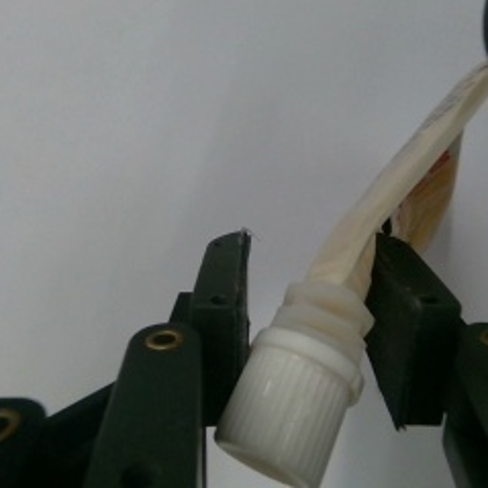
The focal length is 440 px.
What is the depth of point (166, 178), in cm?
26.6
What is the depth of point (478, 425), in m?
0.067
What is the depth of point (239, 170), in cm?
25.7
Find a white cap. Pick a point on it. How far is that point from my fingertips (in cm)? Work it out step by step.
Where the fingertips would meet: at (295, 272), depth: about 11.4 cm
White cap: at (301, 380), depth: about 7.4 cm
Forward = object depth - fingertip depth = 7.4 - 11.4 = -4.0 cm
Right of the fingertips: about -0.2 cm
Down from the fingertips: about 1.5 cm
Straight-line distance = sqrt(forward^2 + right^2 + down^2) = sqrt((-4.0)^2 + (-0.2)^2 + 1.5^2) = 4.3 cm
